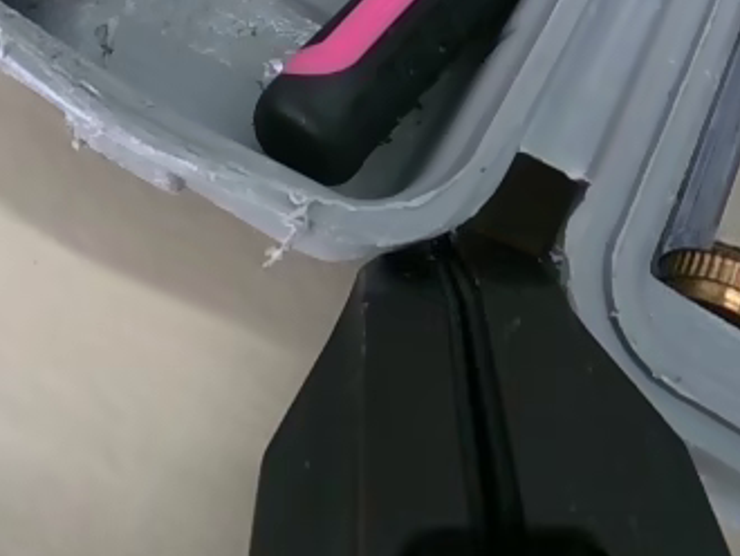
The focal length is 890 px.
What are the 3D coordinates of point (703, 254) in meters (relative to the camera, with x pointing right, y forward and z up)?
(0.035, 0.092, 0.003)

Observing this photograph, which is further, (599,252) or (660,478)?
(599,252)

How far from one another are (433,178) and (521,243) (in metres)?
0.011

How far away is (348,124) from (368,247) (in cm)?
1.2

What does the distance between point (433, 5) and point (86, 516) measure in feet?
0.207

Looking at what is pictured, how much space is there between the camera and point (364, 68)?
8.4cm

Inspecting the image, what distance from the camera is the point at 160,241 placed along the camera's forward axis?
0.096 m

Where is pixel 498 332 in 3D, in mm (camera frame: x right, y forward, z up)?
(11, 74, -4)

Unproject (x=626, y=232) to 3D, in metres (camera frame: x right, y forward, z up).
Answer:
(0.025, 0.087, 0.005)

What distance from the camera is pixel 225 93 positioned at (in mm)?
92

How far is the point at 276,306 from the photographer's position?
97 millimetres

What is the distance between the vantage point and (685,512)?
6.0 cm

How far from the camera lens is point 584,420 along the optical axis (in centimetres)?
6.6

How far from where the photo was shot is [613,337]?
8.3 cm

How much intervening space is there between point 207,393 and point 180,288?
0.039 feet

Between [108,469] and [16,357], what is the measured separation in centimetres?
1.5

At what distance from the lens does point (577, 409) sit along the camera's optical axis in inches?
2.63

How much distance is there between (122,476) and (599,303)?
0.169 feet

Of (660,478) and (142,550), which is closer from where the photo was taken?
(660,478)

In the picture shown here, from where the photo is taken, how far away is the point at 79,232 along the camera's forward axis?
0.316 feet
